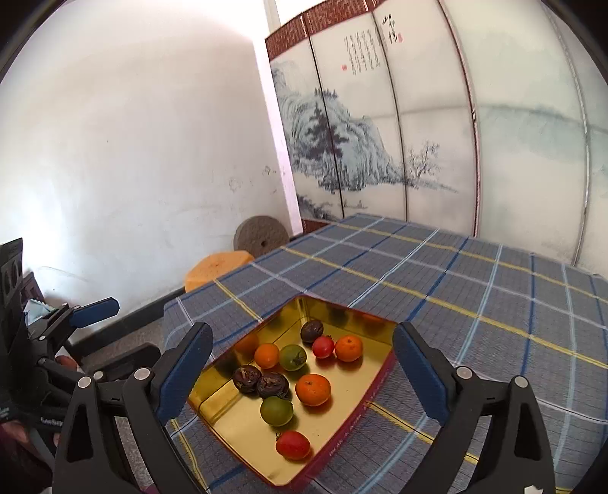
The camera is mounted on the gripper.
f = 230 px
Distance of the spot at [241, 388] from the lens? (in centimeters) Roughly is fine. 26 cm
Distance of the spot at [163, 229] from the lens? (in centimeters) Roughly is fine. 145 cm
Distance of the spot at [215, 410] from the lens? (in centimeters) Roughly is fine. 24 cm
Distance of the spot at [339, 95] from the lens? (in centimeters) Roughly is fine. 118 cm
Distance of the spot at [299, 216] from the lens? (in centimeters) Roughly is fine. 203 cm
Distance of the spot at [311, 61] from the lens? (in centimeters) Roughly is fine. 116 cm
